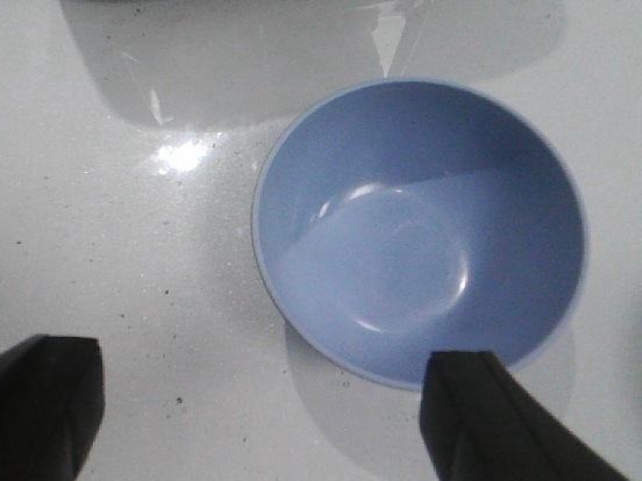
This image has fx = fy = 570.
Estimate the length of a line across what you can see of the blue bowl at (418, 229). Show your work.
Physical size: about 13.4 cm
Edge pixels: (260, 268), (575, 192)
Size in the image = sqrt((575 - 260)^2 + (268 - 192)^2) = 324 px
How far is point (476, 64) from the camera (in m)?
0.322
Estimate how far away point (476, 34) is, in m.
0.329
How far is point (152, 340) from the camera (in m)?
0.276
